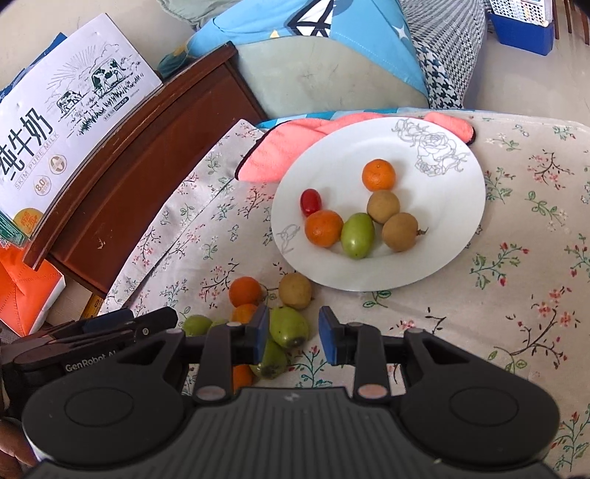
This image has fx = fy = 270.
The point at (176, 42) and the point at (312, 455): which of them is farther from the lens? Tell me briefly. The point at (176, 42) is more distant.
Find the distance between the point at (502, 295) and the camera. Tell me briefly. 14.5 centimetres.
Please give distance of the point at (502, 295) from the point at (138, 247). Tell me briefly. Best guess: 43.1 centimetres.
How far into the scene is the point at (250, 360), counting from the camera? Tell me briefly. The depth is 9.4 centimetres.
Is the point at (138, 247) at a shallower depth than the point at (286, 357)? Nope.
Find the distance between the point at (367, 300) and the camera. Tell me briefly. The camera is 19.1 centimetres from the point at (367, 300).
